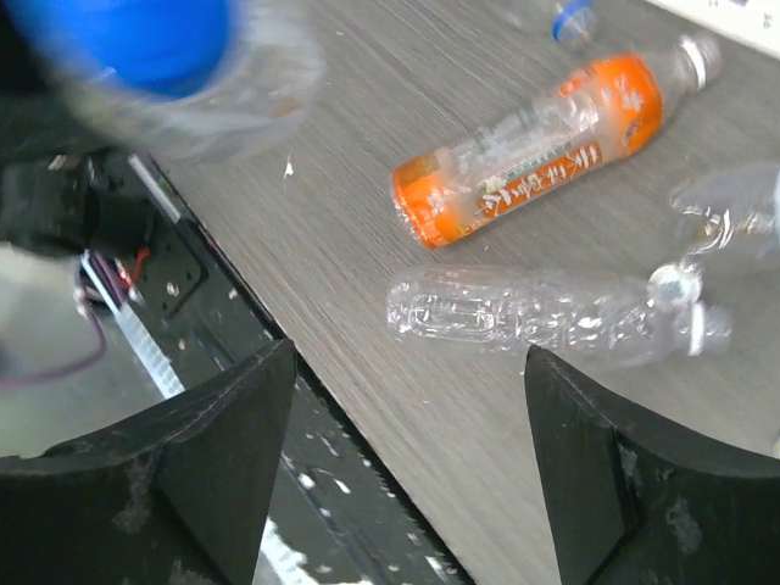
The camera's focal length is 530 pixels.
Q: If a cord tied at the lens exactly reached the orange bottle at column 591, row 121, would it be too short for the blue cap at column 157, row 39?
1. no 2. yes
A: 1.
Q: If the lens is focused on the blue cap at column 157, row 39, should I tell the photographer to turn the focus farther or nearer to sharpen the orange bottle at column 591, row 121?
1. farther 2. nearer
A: 1.
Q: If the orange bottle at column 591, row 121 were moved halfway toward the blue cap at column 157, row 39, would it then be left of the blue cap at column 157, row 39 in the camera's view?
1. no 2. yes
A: 1.
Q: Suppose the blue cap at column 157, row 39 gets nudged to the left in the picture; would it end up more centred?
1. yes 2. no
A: 2.
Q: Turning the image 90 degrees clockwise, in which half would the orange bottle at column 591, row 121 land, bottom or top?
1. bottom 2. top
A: 1.
